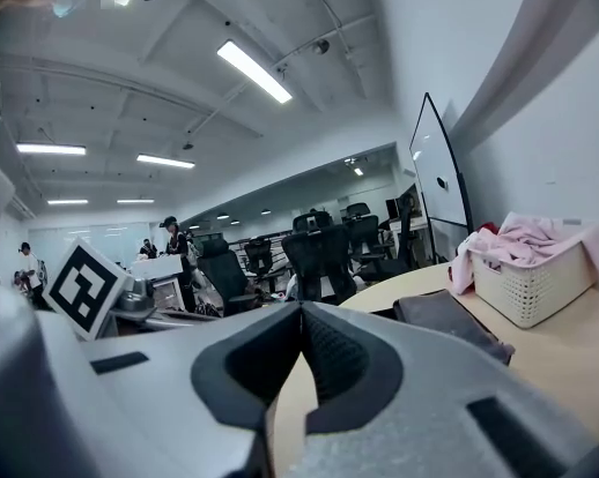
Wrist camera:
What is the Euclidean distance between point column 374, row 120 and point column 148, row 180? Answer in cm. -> 633.4
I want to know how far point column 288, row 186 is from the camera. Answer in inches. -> 161.9
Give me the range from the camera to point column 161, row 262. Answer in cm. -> 189.2
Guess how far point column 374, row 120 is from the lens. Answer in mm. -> 2486
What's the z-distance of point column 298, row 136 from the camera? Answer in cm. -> 325.4
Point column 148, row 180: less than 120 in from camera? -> No.
